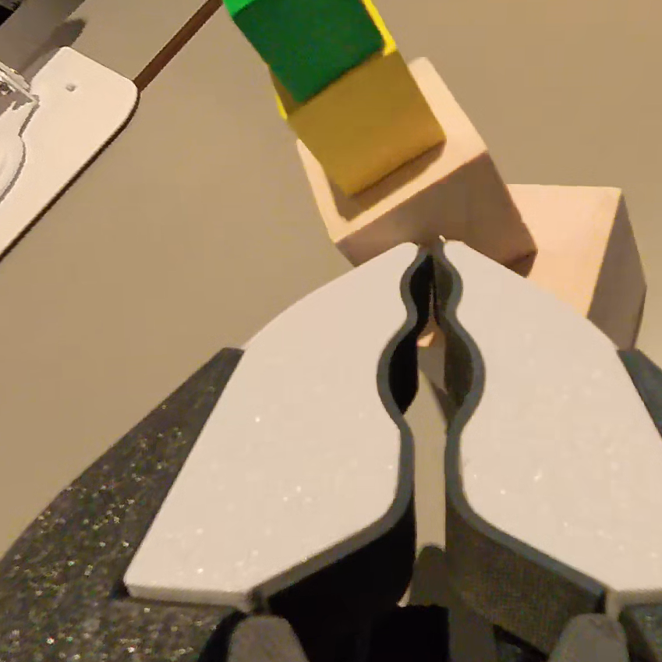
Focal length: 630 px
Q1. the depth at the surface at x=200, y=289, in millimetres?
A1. Its depth is about 294 millimetres.

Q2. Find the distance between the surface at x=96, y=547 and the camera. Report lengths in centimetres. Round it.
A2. Roughly 7 centimetres from the viewpoint.

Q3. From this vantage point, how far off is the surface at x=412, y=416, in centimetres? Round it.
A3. Roughly 21 centimetres.

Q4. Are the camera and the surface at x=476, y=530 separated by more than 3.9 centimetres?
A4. yes

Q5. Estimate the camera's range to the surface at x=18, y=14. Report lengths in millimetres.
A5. About 2067 millimetres from the camera.

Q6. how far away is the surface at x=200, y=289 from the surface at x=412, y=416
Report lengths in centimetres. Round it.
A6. Estimated: 13 centimetres.

